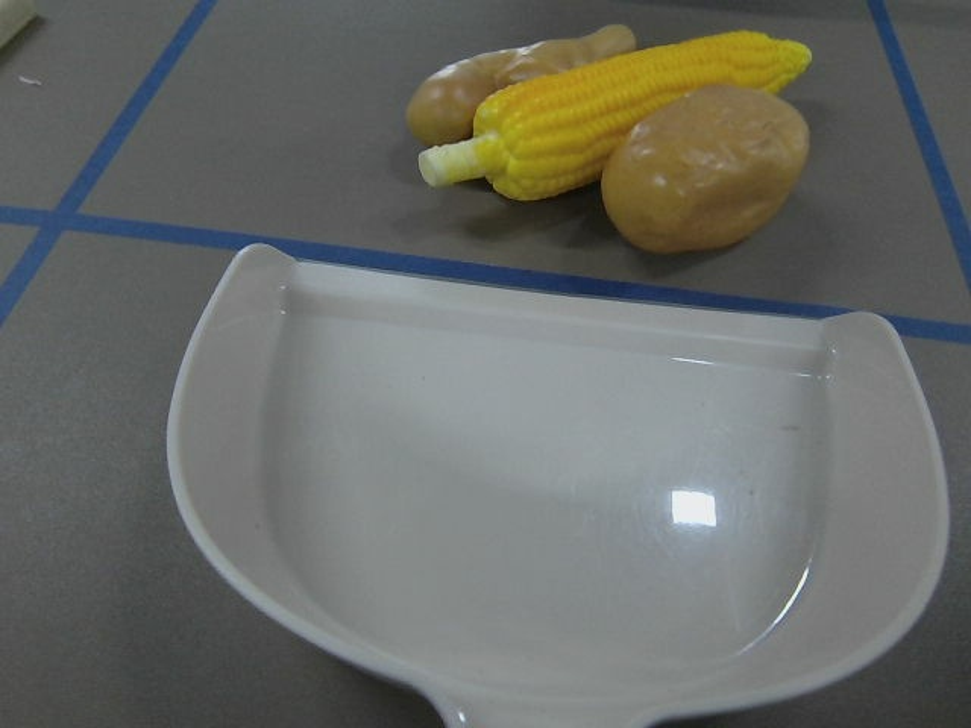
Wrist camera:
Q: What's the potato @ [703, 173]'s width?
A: 3.4 in
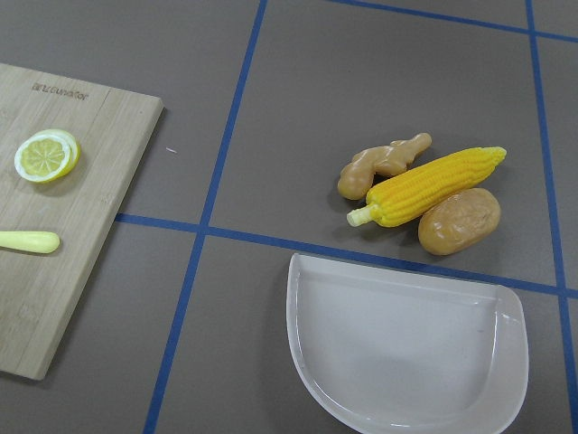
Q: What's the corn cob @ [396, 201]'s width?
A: 1.7 in
